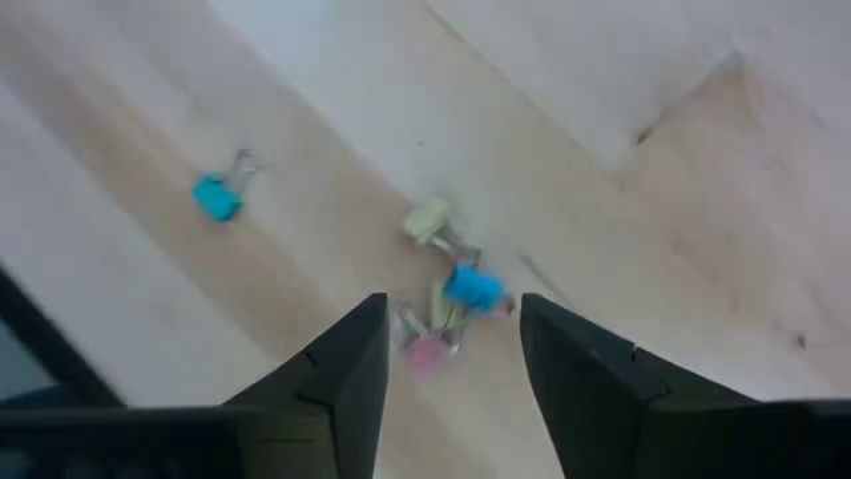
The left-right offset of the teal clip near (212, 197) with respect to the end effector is 8.2 centimetres left.
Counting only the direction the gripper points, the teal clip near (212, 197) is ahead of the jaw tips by 4.7 centimetres.
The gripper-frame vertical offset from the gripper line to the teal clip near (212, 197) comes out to 1.8 centimetres up.
